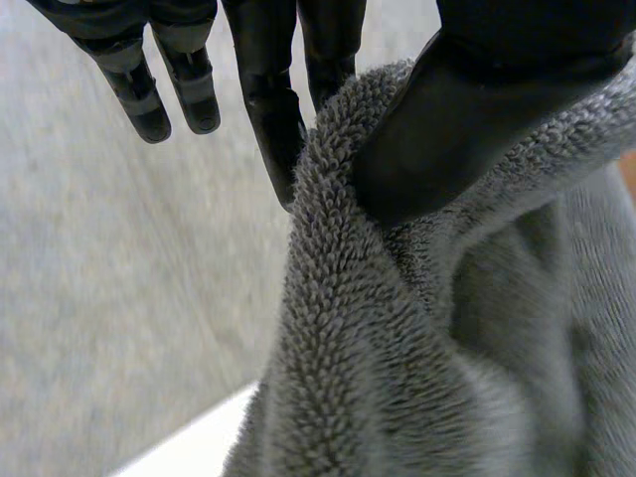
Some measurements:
Input: Which is nearest the camera out of the point at (137, 346) and the point at (7, 366)? Tell me briefly.
Output: It looks like the point at (7, 366) is nearer.
Input: What's the z-distance of the point at (156, 324) from the camera? Tell me briefly.
Output: The depth is 661 millimetres.
Input: Along the viewing direction, how far away is the point at (45, 118)? Tell me briefly.
Output: About 595 millimetres.
Input: What's the range from the camera to the point at (39, 402)? Tell me briefly.
Output: Approximately 568 millimetres.
Input: Estimate how far from the lens the point at (96, 365) is. Tell me briefly.
Output: That's 610 millimetres.
Input: How far away from the viewer does the point at (146, 421) sit? Tell me briefly.
Output: Around 642 millimetres.
Input: Find the real distance, not the image one, between the point at (39, 402) and the point at (7, 366). Tell me briefly.
Output: Close to 70 millimetres.
